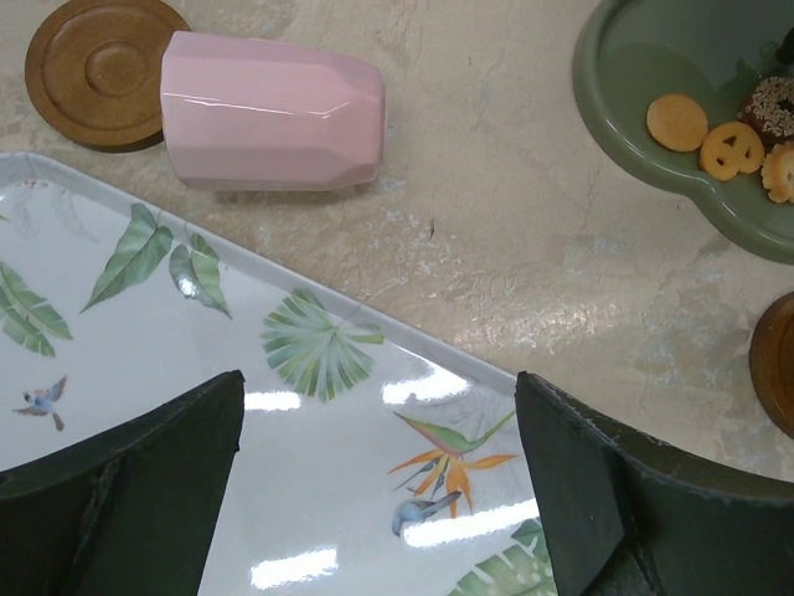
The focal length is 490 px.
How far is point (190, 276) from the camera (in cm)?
29.6
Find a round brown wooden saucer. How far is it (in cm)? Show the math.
Position in the image: (773, 340)
Opposite edges: (771, 306), (771, 420)
Apparent size = 420 - 306 = 114 px
Physical size ~ 7.3 cm
Distance = focal length * physical size / apparent size = 490 * 7.3 / 114 = 31.4 cm
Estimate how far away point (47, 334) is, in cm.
28.7
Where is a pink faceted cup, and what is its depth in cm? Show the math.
Position in the image: (263, 114)
Opposite edges: (162, 107), (384, 127)
Apparent size = sqrt((384 - 162)**2 + (127 - 107)**2) = 223 px
Physical size ~ 11.1 cm
Distance = focal length * physical size / apparent size = 490 * 11.1 / 223 = 24.4 cm
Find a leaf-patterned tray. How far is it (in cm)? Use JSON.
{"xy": [379, 481], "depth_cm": 28.4}
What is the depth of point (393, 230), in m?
0.31
